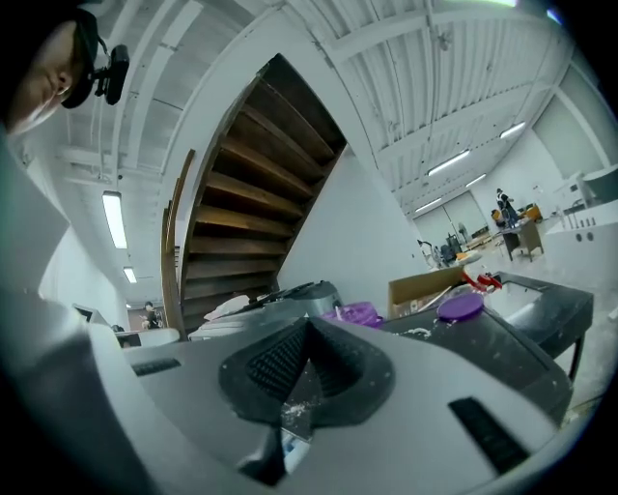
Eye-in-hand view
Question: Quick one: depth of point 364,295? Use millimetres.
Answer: The camera is 1422mm from point 364,295.

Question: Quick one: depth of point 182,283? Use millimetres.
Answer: The camera is 1032mm from point 182,283.

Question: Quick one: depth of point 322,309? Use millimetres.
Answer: The camera is 1114mm from point 322,309.

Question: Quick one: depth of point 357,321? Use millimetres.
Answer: The camera is 288mm from point 357,321.

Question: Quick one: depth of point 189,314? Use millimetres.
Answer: The camera is 1193mm from point 189,314.

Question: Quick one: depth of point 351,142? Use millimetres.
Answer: The camera is 1415mm from point 351,142.

